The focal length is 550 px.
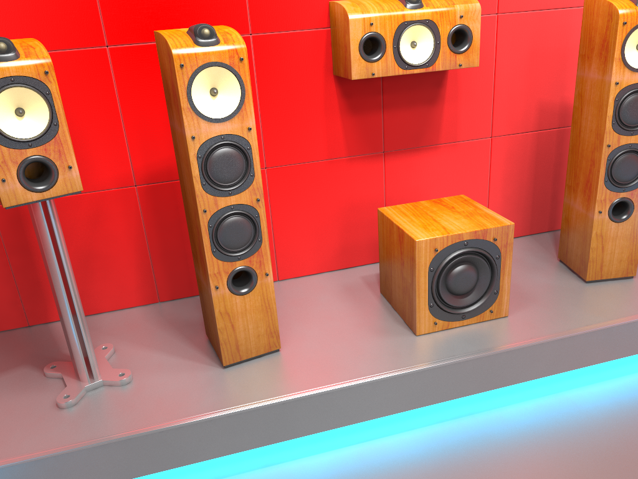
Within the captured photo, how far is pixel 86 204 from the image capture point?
2.06 metres

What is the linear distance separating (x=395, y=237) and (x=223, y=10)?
1006 mm

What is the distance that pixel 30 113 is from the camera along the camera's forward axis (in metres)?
1.44

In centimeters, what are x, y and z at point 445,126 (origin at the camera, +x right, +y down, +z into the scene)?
(54, -48, 233)

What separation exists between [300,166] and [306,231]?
11.1 inches

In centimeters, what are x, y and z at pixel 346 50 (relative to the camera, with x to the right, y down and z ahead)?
(9, -66, 193)

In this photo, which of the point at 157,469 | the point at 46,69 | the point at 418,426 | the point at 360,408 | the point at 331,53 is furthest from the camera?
the point at 331,53

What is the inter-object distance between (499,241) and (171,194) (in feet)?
4.00

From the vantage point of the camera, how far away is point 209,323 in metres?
1.87

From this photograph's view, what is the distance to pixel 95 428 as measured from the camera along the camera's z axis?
62.6 inches

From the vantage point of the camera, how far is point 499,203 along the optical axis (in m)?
2.54

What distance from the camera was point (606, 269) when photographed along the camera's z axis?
84.7 inches

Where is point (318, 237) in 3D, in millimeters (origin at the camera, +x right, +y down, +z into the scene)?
(-1, -9, 2361)

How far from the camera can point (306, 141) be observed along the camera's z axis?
7.21 feet

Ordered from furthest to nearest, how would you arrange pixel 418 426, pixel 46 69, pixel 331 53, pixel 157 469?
1. pixel 331 53
2. pixel 418 426
3. pixel 157 469
4. pixel 46 69

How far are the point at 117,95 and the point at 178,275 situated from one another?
733mm

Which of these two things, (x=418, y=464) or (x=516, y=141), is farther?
(x=516, y=141)

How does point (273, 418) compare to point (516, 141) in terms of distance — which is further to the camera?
point (516, 141)

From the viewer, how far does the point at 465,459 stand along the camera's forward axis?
171 centimetres

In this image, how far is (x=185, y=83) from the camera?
4.84 ft

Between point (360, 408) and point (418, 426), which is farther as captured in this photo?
point (418, 426)

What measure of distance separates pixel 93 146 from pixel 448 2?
1369 millimetres

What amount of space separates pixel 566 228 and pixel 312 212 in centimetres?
105
